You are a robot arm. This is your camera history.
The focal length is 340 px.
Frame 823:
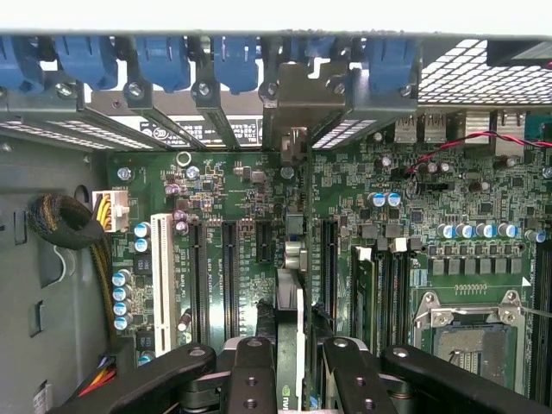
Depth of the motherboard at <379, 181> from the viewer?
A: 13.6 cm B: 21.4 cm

B

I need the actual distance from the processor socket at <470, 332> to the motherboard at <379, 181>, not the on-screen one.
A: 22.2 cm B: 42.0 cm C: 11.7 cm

C

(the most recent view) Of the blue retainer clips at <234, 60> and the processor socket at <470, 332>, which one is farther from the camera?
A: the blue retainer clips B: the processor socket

B

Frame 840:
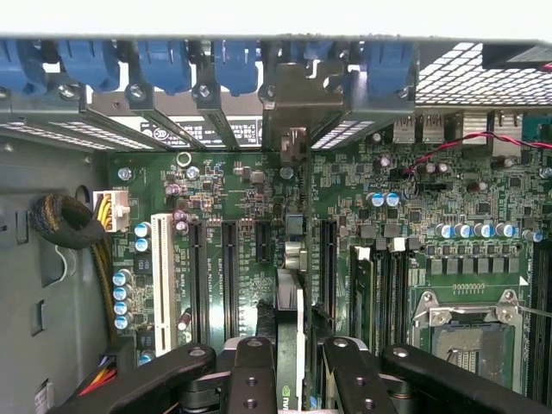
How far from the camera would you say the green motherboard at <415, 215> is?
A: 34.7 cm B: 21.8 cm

B

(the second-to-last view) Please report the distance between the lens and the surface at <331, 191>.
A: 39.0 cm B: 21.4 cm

B

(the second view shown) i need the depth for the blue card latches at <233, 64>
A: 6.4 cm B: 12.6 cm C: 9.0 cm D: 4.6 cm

C

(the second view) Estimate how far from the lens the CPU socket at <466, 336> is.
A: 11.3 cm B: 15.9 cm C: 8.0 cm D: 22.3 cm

D

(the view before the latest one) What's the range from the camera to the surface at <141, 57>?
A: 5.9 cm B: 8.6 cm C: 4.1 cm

B

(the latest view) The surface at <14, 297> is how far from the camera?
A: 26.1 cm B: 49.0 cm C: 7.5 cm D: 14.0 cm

D

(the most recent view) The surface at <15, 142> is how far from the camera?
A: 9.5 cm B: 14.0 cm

B

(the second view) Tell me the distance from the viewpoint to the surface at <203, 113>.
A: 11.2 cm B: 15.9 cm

A

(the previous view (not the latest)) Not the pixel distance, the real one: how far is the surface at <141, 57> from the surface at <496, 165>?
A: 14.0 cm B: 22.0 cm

B

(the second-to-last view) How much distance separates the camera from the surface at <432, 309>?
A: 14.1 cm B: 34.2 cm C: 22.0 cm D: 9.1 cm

C

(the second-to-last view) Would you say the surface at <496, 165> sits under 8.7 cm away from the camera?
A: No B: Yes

A

